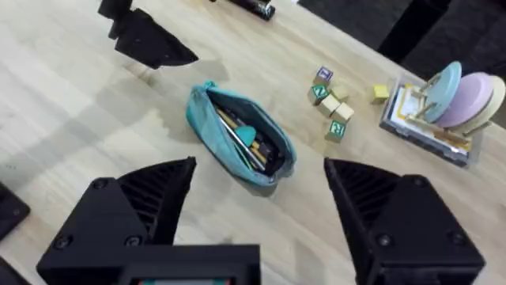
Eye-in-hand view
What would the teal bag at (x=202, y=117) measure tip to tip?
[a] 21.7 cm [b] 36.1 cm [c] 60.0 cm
[a] 21.7 cm
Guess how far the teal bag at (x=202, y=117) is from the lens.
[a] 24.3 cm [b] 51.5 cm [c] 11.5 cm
[b] 51.5 cm
